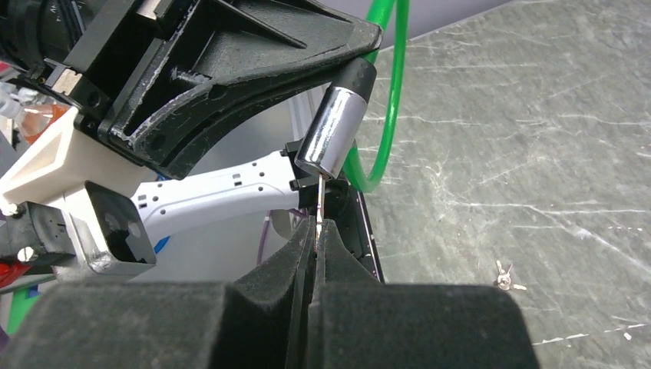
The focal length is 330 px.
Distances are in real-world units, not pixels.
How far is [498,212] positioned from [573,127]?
0.163 metres

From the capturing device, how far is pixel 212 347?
0.030m

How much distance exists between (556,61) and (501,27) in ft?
0.353

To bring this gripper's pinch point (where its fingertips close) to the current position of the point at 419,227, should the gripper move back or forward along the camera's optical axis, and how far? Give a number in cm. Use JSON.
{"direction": "forward", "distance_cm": 33.7}

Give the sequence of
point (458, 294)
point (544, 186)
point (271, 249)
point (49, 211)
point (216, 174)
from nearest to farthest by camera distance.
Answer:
point (458, 294), point (49, 211), point (216, 174), point (544, 186), point (271, 249)

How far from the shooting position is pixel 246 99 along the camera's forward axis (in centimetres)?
16.4

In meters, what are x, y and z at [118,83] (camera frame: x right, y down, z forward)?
(-0.089, -0.042, 0.138)

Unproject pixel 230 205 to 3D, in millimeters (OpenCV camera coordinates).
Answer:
(-118, 27, 391)

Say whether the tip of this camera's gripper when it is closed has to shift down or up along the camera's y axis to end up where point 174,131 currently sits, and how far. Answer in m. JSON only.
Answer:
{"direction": "up", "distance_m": 0.041}

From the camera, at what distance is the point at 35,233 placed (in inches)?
4.82

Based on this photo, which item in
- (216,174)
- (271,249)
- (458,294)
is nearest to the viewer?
(458,294)

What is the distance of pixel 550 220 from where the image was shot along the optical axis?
438 mm

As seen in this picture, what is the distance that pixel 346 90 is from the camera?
156mm

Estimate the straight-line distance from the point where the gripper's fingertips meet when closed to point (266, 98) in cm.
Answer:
6.8

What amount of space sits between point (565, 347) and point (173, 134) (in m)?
0.474

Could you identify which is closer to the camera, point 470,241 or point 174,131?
point 174,131

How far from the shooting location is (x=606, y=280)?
39.8 centimetres

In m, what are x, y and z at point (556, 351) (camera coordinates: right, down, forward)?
(0.266, 0.199, 0.390)

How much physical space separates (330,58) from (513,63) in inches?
19.27

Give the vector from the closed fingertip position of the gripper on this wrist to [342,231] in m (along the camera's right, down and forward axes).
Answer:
(0.022, 0.056, 0.361)

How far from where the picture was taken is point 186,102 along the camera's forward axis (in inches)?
5.42

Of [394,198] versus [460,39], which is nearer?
[394,198]

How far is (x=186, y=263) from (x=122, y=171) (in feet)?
1.535

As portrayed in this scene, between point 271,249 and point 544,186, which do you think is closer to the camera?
point 544,186

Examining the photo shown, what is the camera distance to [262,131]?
2.062ft

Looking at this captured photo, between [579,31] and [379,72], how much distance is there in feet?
1.028

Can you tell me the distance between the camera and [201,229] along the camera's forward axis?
1.949 ft
